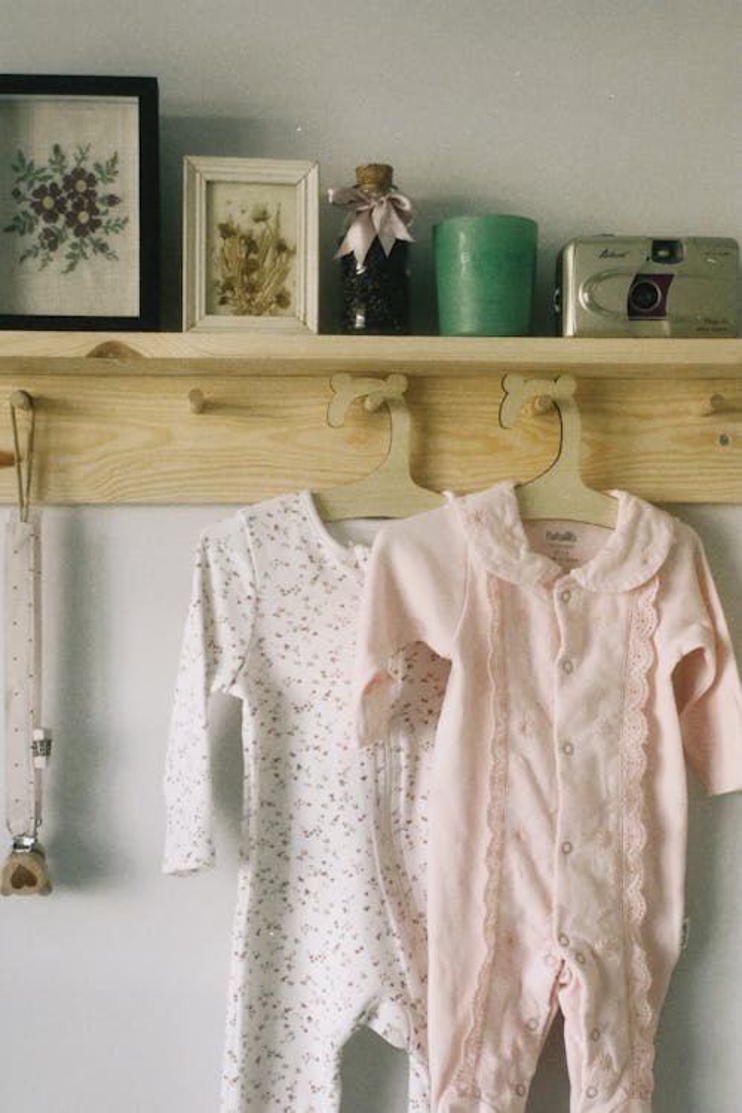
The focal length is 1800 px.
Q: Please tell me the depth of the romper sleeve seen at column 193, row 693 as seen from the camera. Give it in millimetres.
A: 1184mm
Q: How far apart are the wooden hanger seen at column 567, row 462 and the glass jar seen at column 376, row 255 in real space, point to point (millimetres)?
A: 190mm
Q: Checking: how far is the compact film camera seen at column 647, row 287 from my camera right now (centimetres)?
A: 118.9cm
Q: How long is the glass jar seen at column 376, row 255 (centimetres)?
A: 11.3cm
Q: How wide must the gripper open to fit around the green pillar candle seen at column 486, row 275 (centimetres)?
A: 6.5cm
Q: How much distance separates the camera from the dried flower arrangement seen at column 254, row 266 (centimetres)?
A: 118.2cm
